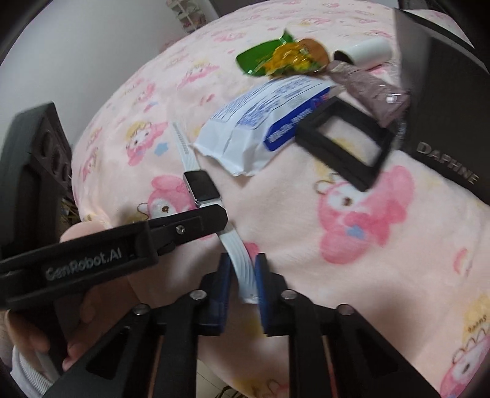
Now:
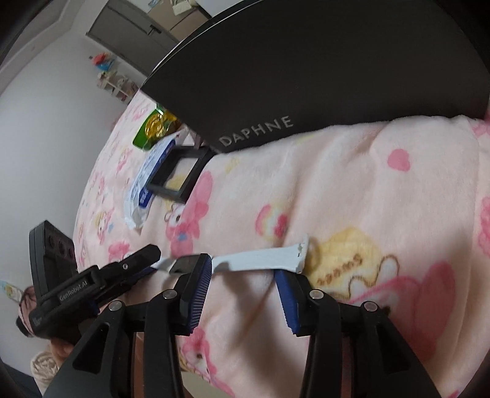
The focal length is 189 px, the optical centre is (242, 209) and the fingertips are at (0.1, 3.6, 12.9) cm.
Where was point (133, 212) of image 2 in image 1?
[249, 148]
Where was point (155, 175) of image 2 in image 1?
[308, 115]
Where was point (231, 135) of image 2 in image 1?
[433, 149]
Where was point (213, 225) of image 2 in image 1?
[409, 242]
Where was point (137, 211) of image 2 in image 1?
[254, 148]
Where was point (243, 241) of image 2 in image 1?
[442, 276]
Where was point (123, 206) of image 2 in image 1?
[201, 127]
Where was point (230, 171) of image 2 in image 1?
[432, 188]
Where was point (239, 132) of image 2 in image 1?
[442, 153]
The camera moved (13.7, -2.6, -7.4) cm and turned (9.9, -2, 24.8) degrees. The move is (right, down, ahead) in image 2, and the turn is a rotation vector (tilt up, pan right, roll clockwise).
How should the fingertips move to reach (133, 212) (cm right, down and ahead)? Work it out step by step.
In image 1: (249, 148)
Lens distortion: too large to triangulate
Depth: about 22.1 cm
Right of the camera: about -14.3 cm
Down from the camera: about 0.4 cm
From the fingertips = (right, down, depth) - fingertips = (-14.3, 0.4, 22.1) - (0.1, 3.6, 12.9) = (-14.4, -3.2, 9.2) cm
If I closed now, would that point be between the fingertips? no
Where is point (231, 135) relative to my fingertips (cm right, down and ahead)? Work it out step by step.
In image 1: (433, 149)
Lens distortion: too large to triangulate
Depth: about 16.5 cm
Right of the camera: about -1.0 cm
Down from the camera: about -6.8 cm
From the fingertips = (right, down, depth) - fingertips = (-1.0, -6.8, 16.5) - (0.1, 3.6, 12.9) = (-1.1, -10.4, 3.6) cm
If I closed now, would that point be between the fingertips? no
